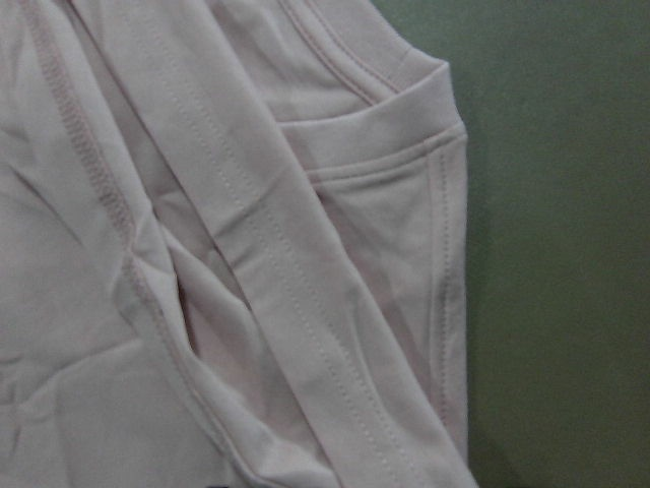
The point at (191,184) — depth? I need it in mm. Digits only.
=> 151
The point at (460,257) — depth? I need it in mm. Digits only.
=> 145
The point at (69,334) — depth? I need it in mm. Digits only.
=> 150
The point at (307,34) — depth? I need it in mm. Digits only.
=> 153
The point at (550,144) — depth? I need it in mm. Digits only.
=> 148
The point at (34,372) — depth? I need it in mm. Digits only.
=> 150
